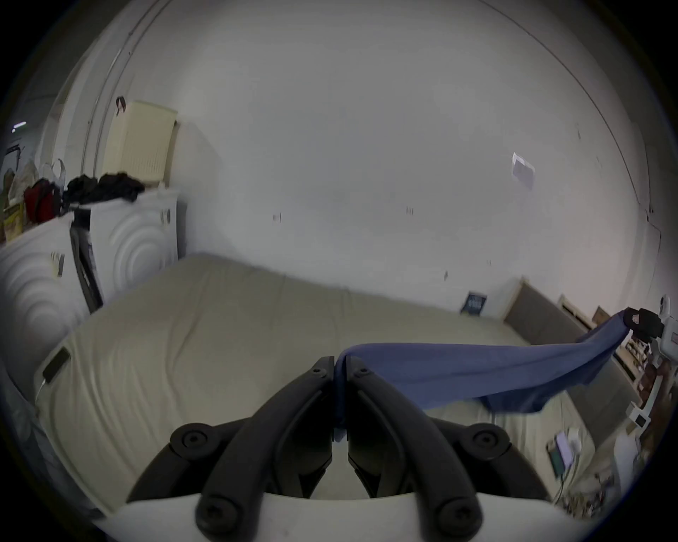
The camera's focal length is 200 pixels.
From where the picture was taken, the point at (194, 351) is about 0.384 m away.
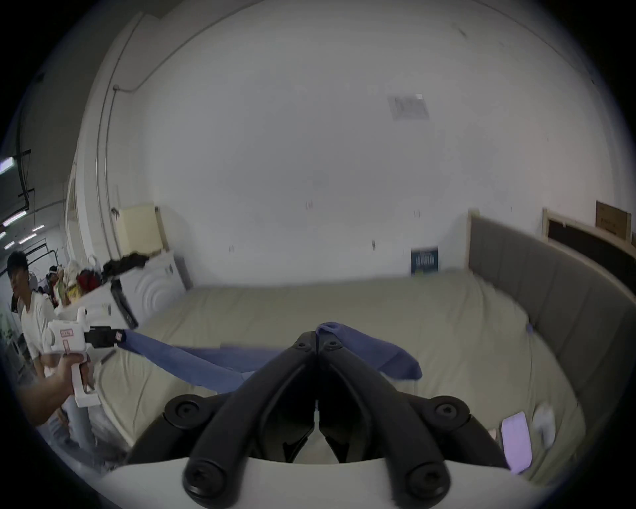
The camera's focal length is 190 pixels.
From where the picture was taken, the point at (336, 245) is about 1.110 m away.
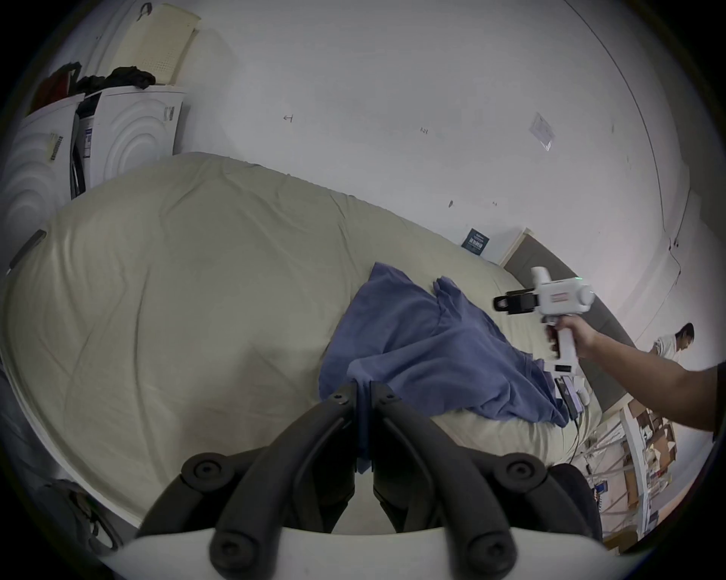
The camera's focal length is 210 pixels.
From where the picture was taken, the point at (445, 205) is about 1.103 m away.
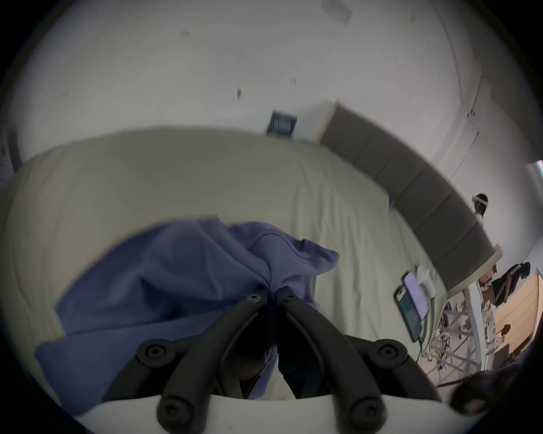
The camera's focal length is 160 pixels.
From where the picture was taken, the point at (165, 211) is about 0.199 m away.
